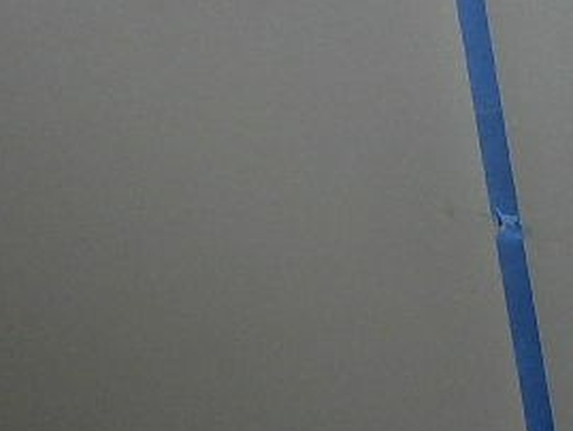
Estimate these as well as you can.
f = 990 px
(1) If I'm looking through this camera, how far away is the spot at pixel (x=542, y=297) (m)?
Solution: 0.360 m
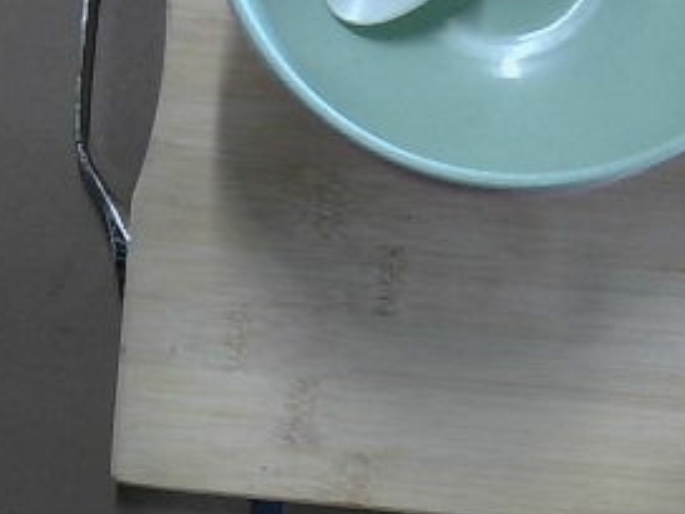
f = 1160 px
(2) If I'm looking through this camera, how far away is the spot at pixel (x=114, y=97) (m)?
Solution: 0.330 m
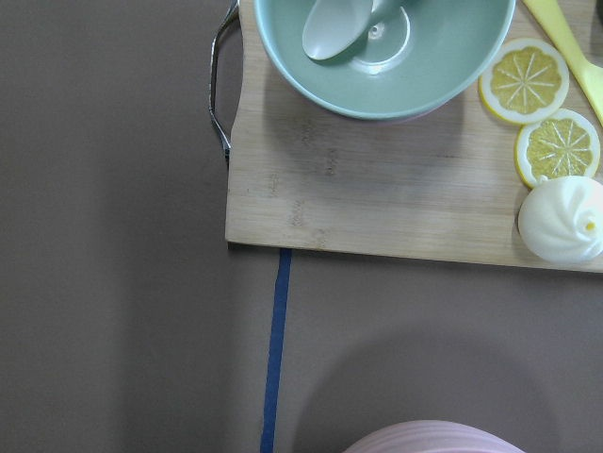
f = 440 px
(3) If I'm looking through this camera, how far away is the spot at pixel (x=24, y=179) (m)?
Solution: 0.322 m
